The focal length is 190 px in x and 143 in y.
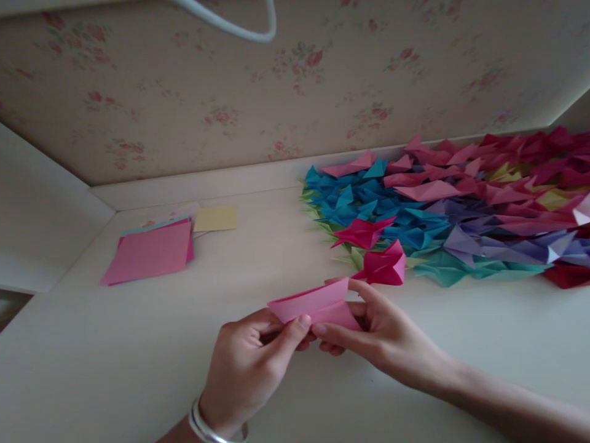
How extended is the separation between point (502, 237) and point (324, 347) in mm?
350

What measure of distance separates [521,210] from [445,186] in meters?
0.118

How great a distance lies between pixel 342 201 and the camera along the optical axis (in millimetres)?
385

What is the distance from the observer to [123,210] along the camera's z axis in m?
0.535

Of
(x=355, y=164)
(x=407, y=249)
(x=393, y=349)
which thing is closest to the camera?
(x=393, y=349)

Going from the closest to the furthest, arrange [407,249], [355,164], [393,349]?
1. [393,349]
2. [407,249]
3. [355,164]

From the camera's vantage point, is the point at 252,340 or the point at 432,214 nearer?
the point at 252,340

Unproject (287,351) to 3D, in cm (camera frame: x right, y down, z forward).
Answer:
(-0.6, 15.7, 17.5)

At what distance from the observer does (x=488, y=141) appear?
0.459m

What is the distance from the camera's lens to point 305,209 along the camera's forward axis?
17.09 inches

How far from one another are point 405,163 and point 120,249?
67.2 centimetres

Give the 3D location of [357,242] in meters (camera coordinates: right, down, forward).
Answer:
(0.102, 0.044, 0.313)

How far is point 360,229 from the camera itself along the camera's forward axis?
1.040ft

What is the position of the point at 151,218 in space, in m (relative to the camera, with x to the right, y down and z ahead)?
(-0.383, -0.013, 0.491)

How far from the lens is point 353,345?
17.8 centimetres

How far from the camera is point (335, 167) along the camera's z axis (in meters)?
0.441

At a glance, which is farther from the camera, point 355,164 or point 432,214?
point 355,164

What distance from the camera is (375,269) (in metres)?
0.278

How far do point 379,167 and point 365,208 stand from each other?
0.160m

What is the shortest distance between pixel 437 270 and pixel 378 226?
0.383ft

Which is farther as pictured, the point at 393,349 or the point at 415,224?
the point at 415,224

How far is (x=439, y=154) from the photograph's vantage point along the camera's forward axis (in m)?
0.440

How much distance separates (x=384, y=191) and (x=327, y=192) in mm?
114
